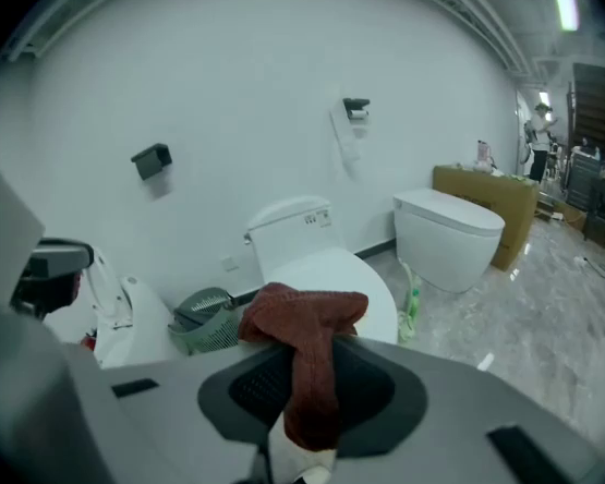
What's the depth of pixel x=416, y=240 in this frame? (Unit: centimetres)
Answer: About 93.3 centimetres.
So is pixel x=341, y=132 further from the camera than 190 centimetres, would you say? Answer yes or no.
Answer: No.
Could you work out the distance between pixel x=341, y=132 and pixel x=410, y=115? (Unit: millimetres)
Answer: About 644 millimetres.
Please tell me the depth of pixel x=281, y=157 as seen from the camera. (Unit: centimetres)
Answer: About 87.3 centimetres.
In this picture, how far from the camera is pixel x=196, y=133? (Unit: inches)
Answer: About 27.8 inches.
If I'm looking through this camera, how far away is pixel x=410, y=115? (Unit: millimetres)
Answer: About 927 millimetres.
